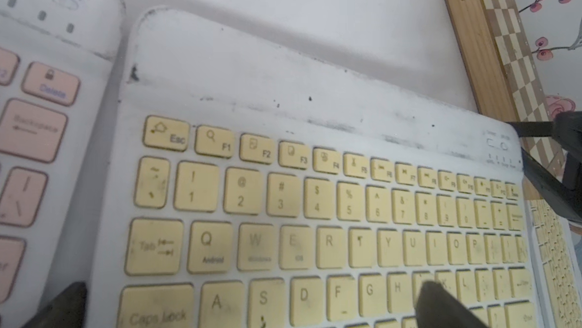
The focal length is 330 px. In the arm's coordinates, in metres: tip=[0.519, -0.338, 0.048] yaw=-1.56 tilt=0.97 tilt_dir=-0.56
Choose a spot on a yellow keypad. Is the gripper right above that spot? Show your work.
Yellow keypad: at (212, 139)
Where the gripper would land: (238, 297)
Error right in the image ≈ -0.011 m
Error up in the image ≈ 0.045 m
Image right, in the arm's axes = (cos(yaw), sin(yaw)) = (cos(-1.56), sin(-1.56)) = (0.011, -1.000)
Image up, in the arm's axes = (-sin(yaw), cos(yaw)) = (1.000, 0.011)
Move = error right * image right + error up * image up = -0.011 * (0.011, -1.000) + 0.045 * (1.000, 0.011) = (0.045, 0.011) m
New position = tip + move = (0.519, -0.338) + (0.045, 0.011) = (0.564, -0.327) m
Distance to move = sqrt(0.045^2 + 0.011^2) = 0.046 m
Lined up (within 0.02 m)? 0.046 >= 0.02, so no
